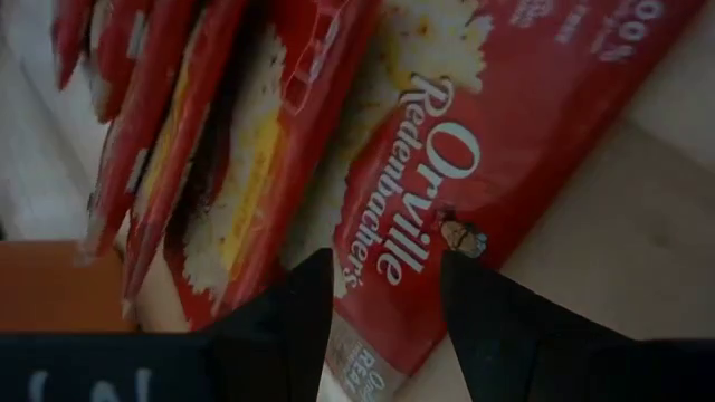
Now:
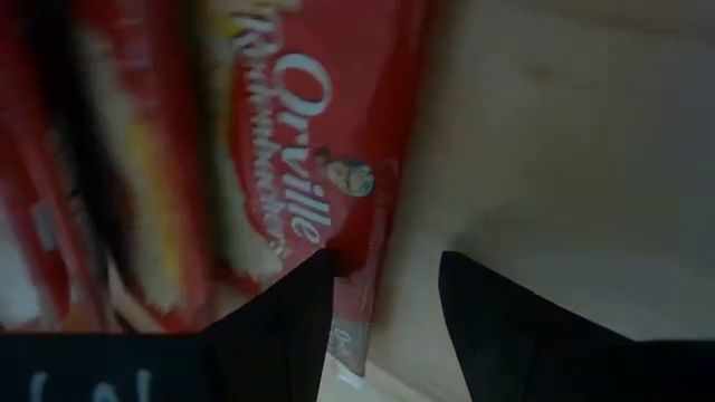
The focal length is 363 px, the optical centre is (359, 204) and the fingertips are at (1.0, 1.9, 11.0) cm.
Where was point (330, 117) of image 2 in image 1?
[466, 185]
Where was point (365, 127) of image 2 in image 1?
[495, 205]
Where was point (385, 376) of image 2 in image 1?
out of view
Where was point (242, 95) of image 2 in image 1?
[391, 138]
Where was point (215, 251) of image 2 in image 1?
[277, 255]
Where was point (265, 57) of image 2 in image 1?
[425, 116]
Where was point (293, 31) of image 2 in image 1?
[461, 106]
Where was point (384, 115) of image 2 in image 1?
[516, 203]
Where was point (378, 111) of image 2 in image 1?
[513, 197]
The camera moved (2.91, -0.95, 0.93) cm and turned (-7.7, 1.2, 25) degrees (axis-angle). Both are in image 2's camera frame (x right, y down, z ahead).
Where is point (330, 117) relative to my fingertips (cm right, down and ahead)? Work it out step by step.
Same point in image 1: (466, 185)
Lens distortion: small
Without the rotation = (466, 185) rotated by (7.7, -1.2, -25) degrees = (432, 94)
Disparity in x = 432 - 330 = 102 px
Pixels from centre = 432 - 359 = 73 px
Depth = (focal length × move right - pixels from centre × move ahead) / disparity = (363 × 2.91 - 73 × 0.93) / 102 = (1056.33 - 67.89) / 102 = 988.44 / 102 = 9.7 cm
Right of the camera = (x - centre x) × depth / focal length = (330 - 359) × 9.7 / 363 = -0.8 cm
Down from the camera = (y - centre y) × depth / focal length = (117 - 204) × 9.7 / 363 = -2.3 cm
From the fingertips = (right, down, depth) - fingertips = (-0.8, -2.3, 9.7) - (1.0, 1.9, 11.0) = (-1.8, -4.2, -1.3) cm
If I closed now, would that point be between the fingertips? no
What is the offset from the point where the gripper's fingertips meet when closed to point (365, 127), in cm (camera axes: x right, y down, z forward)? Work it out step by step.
Same point in image 1: (495, 205)
Lens distortion: small
Without the rotation = (495, 205) rotated by (7.7, -1.2, -25) degrees = (466, 101)
Disparity in x = 466 - 365 = 101 px
Pixels from centre = 466 - 359 = 107 px
Depth = (focal length × move right - pixels from centre × move ahead) / disparity = (363 × 2.91 - 107 × 0.93) / 101 = (1056.33 - 99.51) / 101 = 956.82 / 101 = 9.5 cm
Right of the camera = (x - centre x) × depth / focal length = (365 - 359) × 9.5 / 363 = 0.2 cm
Down from the camera = (y - centre y) × depth / focal length = (127 - 204) × 9.5 / 363 = -2.0 cm
From the fingertips = (right, down, depth) - fingertips = (0.2, -2.0, 9.5) - (1.0, 1.9, 11.0) = (-0.8, -3.9, -1.5) cm
If I closed now, would that point be between the fingertips? no
